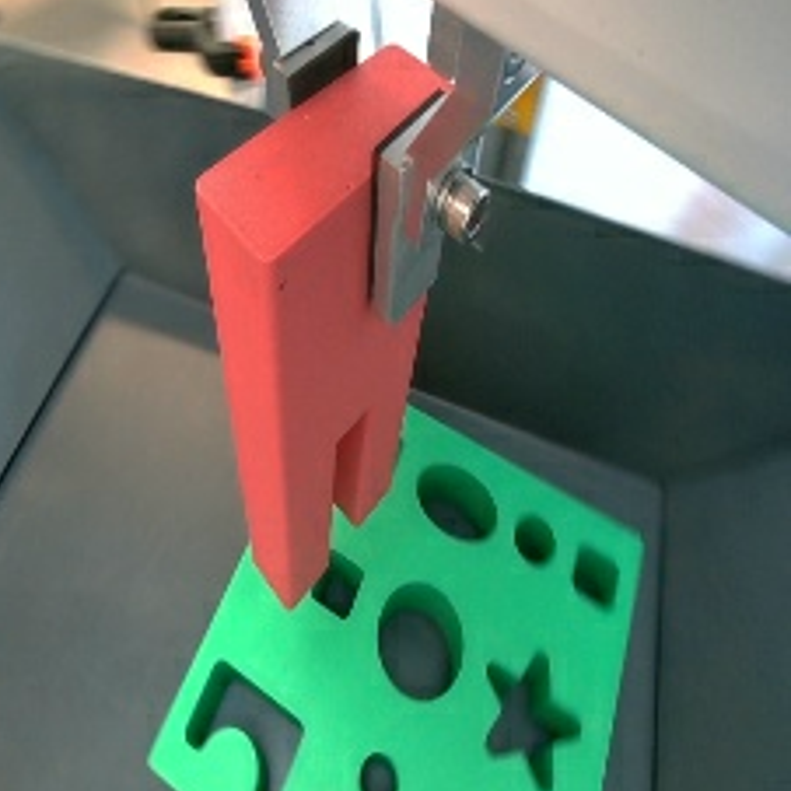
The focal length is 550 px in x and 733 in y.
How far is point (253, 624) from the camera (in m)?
0.339
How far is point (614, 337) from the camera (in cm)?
37.6
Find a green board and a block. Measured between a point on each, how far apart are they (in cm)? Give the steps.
Green board: at (470, 638), depth ≈ 33.2 cm
Block: at (316, 383), depth ≈ 15.5 cm
Gap in the image plane ≈ 15.4 cm
Depth gap = 33.2 - 15.5 = 17.7 cm
Straight-line distance = sqrt(gap in the image plane^2 + depth gap^2) = sqrt(15.4^2 + 17.7^2) = 23.5 cm
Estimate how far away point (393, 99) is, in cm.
12.9
